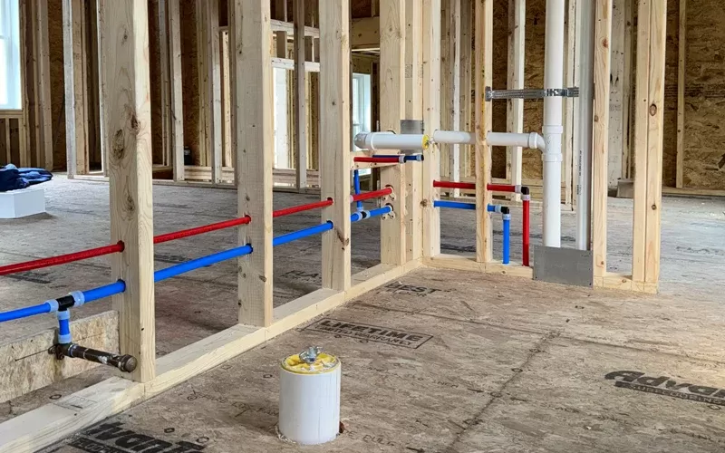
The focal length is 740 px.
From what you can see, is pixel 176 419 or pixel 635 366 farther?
pixel 635 366

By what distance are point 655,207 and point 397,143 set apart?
52.4 inches

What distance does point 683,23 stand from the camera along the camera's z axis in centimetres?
802

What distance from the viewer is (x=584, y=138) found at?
3.77 metres

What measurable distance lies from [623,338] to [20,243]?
157 inches

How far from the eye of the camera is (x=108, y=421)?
7.14 feet

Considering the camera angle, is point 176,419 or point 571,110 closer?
point 176,419

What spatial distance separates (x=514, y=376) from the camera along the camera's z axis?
2.57m

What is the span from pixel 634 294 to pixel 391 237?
134cm

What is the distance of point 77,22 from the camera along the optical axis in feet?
30.5

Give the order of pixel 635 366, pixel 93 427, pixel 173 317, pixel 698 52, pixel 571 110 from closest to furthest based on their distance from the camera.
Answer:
pixel 93 427 < pixel 635 366 < pixel 173 317 < pixel 571 110 < pixel 698 52

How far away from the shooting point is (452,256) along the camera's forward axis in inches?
174

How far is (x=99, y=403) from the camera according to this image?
2182mm

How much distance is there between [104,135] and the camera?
9250 millimetres

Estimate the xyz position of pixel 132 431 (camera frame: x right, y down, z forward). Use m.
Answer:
(-0.66, 0.59, 2.12)

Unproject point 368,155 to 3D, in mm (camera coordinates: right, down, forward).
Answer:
(33, -396, 4098)

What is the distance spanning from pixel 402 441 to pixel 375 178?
31.0ft

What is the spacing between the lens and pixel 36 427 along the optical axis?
2004 millimetres

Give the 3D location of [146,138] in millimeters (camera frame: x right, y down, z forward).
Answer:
(-663, -271, 2260)

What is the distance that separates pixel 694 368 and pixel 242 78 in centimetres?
201

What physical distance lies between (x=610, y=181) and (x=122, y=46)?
7.21m

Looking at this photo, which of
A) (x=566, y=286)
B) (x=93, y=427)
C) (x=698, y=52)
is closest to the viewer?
(x=93, y=427)

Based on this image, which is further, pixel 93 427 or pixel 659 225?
pixel 659 225
